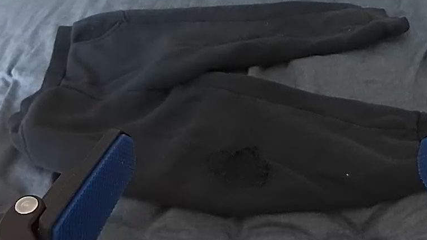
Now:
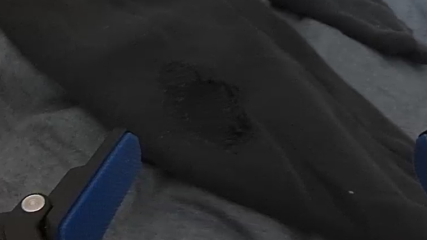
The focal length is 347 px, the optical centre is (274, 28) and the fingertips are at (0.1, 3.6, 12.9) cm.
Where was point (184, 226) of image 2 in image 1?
out of view
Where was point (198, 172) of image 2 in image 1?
[254, 207]
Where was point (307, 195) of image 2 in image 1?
[321, 190]
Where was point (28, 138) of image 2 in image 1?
[154, 238]
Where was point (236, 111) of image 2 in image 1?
[260, 161]
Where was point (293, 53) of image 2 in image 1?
[284, 101]
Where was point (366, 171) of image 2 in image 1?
[356, 156]
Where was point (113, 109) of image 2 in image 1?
[189, 197]
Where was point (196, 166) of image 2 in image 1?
[251, 204]
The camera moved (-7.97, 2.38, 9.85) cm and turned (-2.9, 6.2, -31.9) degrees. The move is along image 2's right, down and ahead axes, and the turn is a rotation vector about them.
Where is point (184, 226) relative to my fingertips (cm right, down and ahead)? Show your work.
Match in image 1: out of view, so can't triangulate
Estimated depth ≈ 14.6 cm
Right of the camera ≈ -4.4 cm
Down from the camera ≈ 9.7 cm
From the fingertips = (right, down, depth) - fingertips = (-4.4, 9.7, 14.6) - (0.1, 3.6, 12.9) = (-4.5, 6.1, 1.7) cm
Would the fingertips close on that exact spot? no
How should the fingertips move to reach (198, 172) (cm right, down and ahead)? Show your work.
Match in image 1: (254, 207)
Lens distortion: too large to triangulate
Estimated depth ≈ 16.8 cm
Right of the camera ≈ -4.0 cm
Down from the camera ≈ 7.5 cm
From the fingertips = (right, down, depth) - fingertips = (-4.0, 7.5, 16.8) - (0.1, 3.6, 12.9) = (-4.1, 3.9, 3.9) cm
Would the fingertips close on that exact spot? no
